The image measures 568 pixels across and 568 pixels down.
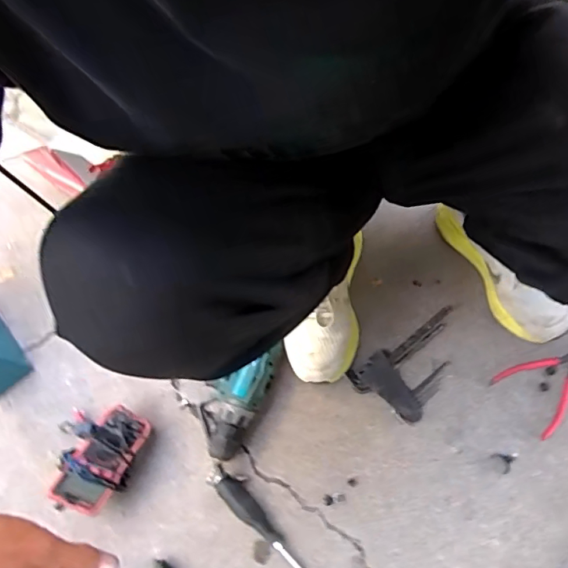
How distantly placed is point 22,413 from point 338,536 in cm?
50.7

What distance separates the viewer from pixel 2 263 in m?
0.878

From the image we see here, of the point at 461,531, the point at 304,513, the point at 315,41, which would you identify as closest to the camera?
the point at 315,41

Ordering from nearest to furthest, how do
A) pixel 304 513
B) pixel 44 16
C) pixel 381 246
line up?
pixel 44 16 → pixel 304 513 → pixel 381 246

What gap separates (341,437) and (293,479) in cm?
8.6

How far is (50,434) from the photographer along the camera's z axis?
0.731 meters

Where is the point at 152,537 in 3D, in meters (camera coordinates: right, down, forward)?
(-0.174, 0.349, 0.627)

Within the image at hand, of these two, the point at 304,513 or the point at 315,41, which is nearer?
the point at 315,41

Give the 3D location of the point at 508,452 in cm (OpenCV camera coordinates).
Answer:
(30.4, 22.7, 55.3)

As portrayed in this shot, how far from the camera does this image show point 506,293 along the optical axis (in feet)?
1.931

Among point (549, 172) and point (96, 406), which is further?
point (96, 406)

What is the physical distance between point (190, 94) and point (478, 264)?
49.9 centimetres

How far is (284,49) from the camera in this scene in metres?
0.275

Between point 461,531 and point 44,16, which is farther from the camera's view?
point 461,531

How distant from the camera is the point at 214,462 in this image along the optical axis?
2.081ft

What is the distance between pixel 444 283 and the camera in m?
0.679

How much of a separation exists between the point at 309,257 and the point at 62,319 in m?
0.175

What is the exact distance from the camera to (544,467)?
53.6cm

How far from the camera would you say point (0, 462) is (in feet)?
2.351

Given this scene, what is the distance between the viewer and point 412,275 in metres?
0.694

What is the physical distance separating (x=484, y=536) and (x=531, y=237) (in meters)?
0.403

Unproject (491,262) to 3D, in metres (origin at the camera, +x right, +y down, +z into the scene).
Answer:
(0.289, -0.028, 0.608)

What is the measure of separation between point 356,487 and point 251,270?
0.404 m
